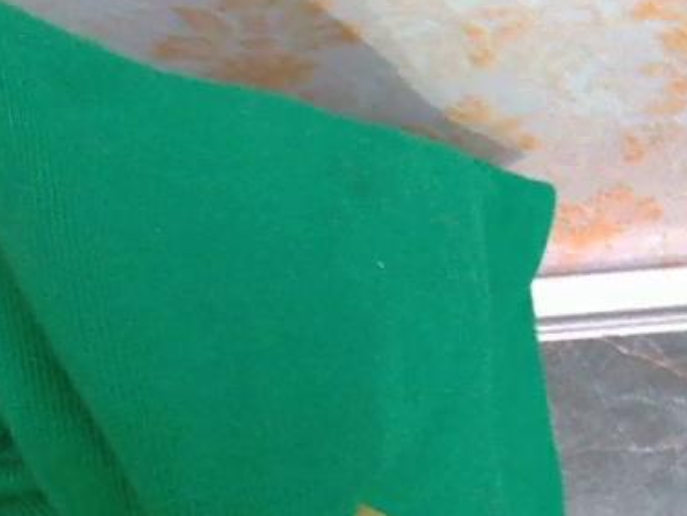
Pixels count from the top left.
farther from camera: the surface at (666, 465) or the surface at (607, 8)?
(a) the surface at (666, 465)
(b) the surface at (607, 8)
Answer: (a) the surface at (666, 465)
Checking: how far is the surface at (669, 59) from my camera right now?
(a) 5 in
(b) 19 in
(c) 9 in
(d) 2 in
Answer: (c) 9 in
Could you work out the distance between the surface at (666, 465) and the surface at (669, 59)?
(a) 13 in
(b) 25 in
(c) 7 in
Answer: (c) 7 in
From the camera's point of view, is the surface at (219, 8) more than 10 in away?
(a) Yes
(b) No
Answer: (b) No
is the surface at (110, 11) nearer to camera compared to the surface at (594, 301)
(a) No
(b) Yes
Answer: (b) Yes
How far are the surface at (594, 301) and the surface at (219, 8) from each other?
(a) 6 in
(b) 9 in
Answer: (b) 9 in
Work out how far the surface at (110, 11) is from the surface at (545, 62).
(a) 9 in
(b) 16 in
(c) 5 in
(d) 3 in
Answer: (c) 5 in
